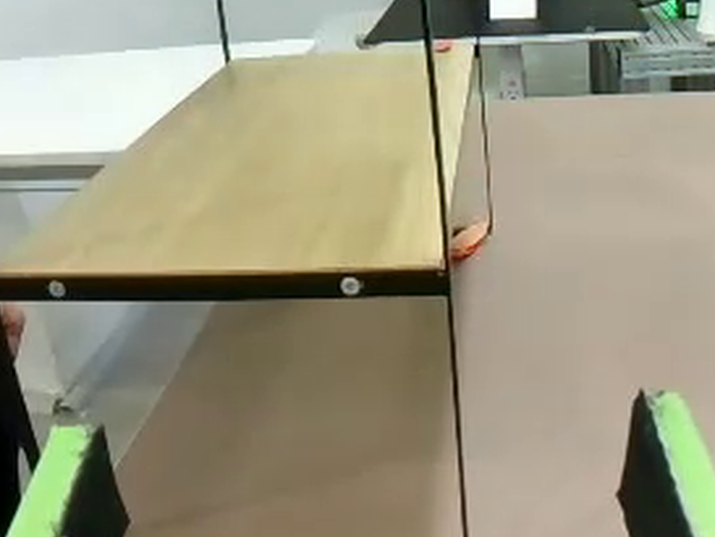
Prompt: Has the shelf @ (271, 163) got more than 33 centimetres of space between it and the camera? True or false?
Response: True.

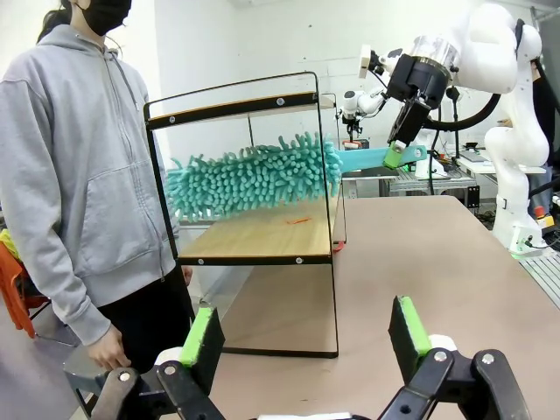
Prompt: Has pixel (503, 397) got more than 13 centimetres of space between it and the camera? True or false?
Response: False.

